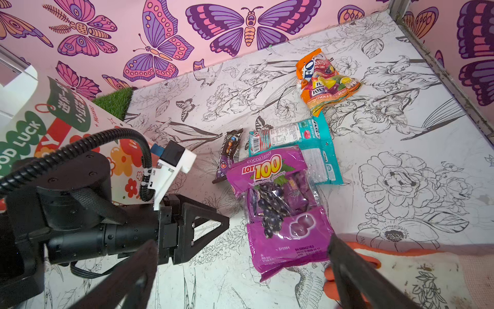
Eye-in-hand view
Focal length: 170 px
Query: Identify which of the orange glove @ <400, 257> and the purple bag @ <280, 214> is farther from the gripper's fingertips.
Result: The orange glove.
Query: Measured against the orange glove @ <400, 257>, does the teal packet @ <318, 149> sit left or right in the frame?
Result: Left.
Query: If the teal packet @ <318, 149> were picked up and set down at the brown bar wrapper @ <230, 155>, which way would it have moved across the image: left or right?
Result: Left.
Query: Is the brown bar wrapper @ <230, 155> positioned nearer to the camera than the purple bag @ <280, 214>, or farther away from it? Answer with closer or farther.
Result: Farther.
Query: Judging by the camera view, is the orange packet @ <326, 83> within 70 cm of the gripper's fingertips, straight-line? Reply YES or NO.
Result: YES.
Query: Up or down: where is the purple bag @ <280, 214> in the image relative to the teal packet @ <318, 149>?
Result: Down.
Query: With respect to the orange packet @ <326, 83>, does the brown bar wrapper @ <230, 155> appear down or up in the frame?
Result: Down.
